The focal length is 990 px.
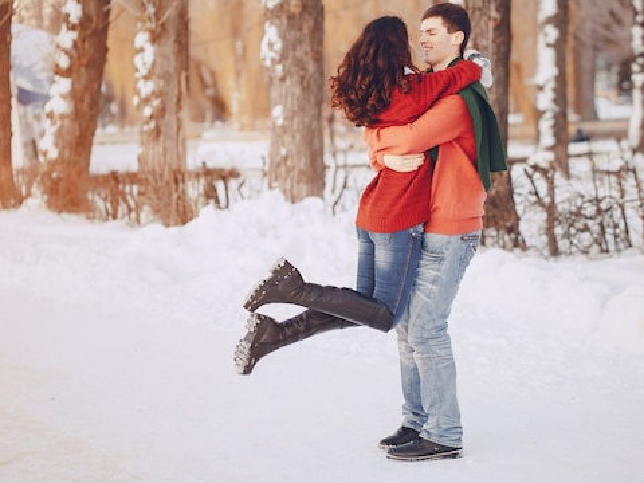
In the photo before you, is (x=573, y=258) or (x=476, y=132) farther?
(x=573, y=258)

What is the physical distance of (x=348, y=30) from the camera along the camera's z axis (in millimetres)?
47535

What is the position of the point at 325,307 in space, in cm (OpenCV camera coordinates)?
(2, 29, 436)

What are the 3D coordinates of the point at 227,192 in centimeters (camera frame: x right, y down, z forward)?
(-116, -60, 1219)

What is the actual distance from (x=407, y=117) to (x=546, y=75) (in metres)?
16.9

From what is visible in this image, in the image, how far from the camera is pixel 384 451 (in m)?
4.60

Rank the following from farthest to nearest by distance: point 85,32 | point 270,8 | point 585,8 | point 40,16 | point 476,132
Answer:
point 585,8, point 40,16, point 85,32, point 270,8, point 476,132

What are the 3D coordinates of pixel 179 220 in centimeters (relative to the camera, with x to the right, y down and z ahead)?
(-174, -25, 1210)

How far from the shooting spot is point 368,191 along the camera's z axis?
4.44 meters

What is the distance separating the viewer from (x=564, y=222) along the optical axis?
9386 mm

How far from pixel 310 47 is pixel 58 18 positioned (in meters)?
22.1

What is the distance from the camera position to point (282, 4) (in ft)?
37.6

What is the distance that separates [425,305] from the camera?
4419mm

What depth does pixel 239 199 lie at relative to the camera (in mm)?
14334

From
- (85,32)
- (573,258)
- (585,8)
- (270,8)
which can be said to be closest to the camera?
(573,258)

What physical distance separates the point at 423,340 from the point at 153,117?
35.2 ft

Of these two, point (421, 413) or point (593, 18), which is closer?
point (421, 413)

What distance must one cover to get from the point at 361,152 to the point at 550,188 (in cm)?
2725

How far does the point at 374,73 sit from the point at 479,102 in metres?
0.48

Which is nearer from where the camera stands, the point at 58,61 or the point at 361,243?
the point at 361,243

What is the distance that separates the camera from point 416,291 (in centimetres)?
444

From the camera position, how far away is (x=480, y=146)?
4292 millimetres

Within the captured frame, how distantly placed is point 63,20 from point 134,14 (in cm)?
238
